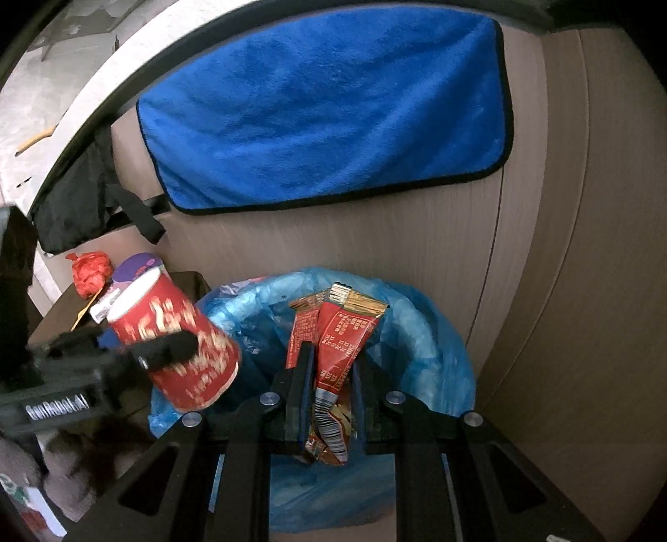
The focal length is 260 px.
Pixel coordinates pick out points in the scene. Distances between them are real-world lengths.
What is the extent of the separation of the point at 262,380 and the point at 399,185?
236 mm

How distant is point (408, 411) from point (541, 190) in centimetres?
24.0

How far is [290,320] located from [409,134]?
210mm

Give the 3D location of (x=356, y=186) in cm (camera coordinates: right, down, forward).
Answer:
(2.0, -7.9, 20.2)

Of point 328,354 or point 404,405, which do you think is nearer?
point 404,405

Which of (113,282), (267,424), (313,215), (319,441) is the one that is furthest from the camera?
(113,282)

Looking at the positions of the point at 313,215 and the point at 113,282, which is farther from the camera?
the point at 113,282

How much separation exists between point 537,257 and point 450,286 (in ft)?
0.347

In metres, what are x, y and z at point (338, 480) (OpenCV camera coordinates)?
(0.003, 0.110, 0.112)

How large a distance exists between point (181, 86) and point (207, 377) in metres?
0.255

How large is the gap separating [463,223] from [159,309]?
249 mm

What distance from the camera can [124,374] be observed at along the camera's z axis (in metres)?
0.078

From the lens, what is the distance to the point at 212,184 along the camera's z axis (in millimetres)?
217

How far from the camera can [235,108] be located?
172mm

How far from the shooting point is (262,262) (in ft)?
0.942

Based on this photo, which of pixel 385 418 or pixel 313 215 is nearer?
pixel 385 418

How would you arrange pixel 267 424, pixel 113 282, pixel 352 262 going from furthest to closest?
1. pixel 113 282
2. pixel 352 262
3. pixel 267 424

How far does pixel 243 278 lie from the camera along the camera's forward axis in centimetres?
30.9

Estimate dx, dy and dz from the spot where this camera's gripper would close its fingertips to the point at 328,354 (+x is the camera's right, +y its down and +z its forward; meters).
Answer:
(-0.003, -0.007, -0.026)

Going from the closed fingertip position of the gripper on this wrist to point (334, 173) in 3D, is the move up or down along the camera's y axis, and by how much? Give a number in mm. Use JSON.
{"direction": "up", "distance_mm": 126}

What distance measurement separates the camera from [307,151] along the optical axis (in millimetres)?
190

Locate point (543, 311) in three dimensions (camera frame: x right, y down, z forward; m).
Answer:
(0.209, 0.028, 0.190)

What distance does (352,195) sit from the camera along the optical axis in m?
0.210

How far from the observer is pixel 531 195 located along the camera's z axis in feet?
0.586

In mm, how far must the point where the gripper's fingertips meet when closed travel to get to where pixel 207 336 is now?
77

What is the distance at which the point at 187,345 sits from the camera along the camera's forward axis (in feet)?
0.406

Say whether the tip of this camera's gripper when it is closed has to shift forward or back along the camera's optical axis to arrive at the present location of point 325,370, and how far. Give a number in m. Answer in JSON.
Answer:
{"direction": "back", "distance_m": 0.030}
